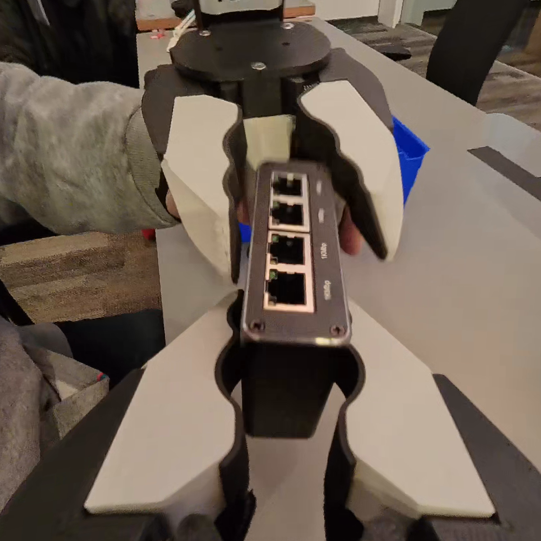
1. Can you tell if the surface at 238,293 is closer to the camera than the surface at 434,27?
Yes
2. Can you tell if the surface at 16,352 is closer to the camera than the surface at 237,47?
No
3. Can you tell if the surface at 326,443 is closer to the camera than the surface at 370,106?
No
4. Can you tell how far the surface at 1,446 is from the camera?
About 8.7 in
5. Distance, the surface at 326,443 to the surface at 237,47?
About 10.9 in
6. Could you work out the distance between the surface at 16,352 and the surface at 370,106?
About 11.6 in
